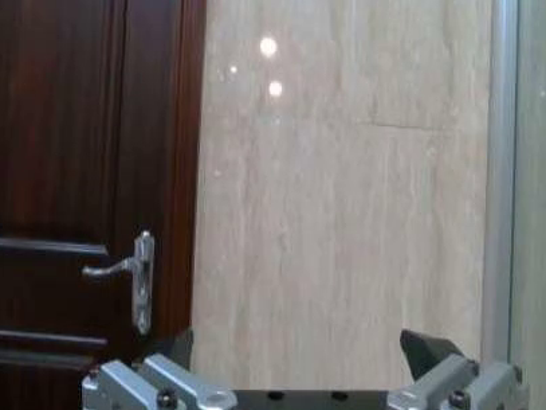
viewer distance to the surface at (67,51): 33.0 inches.
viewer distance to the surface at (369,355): 28.2 inches.
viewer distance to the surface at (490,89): 28.6 inches.
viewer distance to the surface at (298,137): 29.0 inches.
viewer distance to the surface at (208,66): 29.2 inches.
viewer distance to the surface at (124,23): 33.1 inches.
